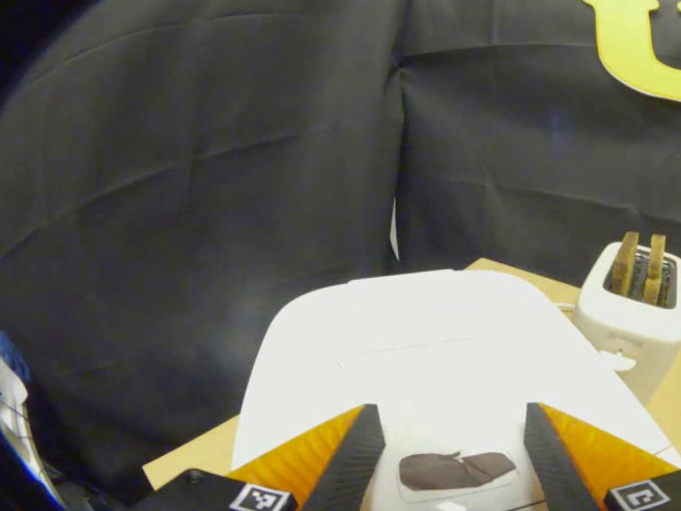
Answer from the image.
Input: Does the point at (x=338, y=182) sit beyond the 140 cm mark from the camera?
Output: No
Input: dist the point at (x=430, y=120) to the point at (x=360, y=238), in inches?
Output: Looks like 16.7 in.
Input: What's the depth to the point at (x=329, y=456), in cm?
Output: Roughly 10.4 cm.
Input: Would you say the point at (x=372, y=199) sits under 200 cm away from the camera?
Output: Yes
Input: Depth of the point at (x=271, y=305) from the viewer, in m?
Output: 0.867 m or so.
